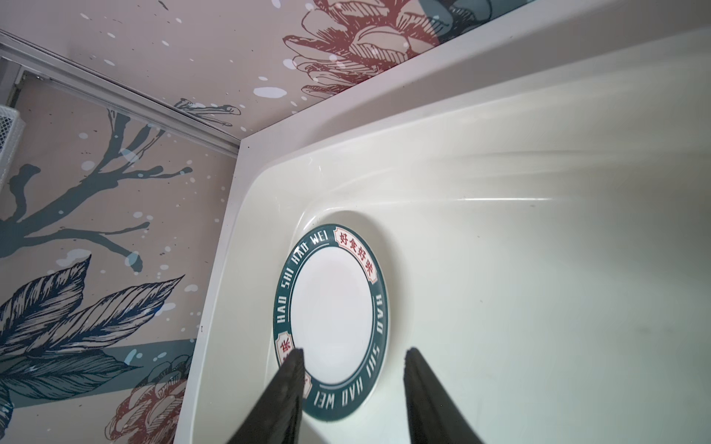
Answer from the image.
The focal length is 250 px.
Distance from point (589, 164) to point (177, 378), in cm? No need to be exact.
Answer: 80
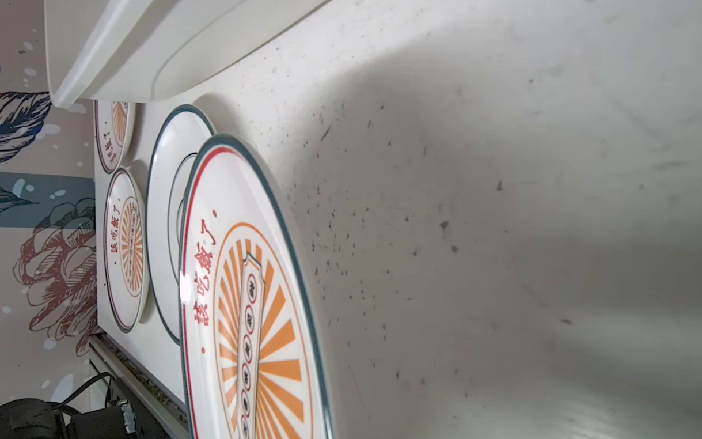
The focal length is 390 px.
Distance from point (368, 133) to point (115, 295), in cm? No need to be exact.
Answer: 47
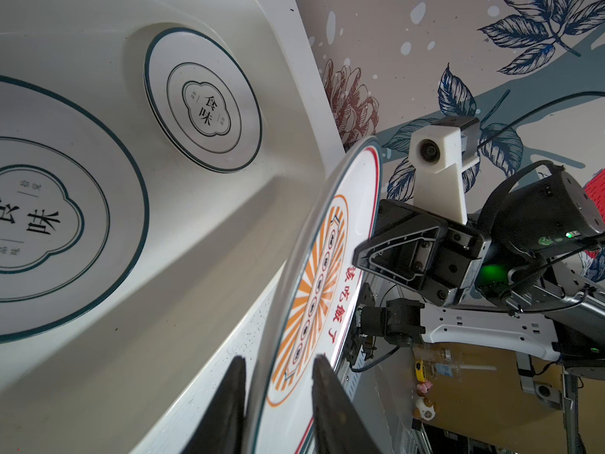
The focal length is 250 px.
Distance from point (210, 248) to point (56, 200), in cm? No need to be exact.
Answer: 17
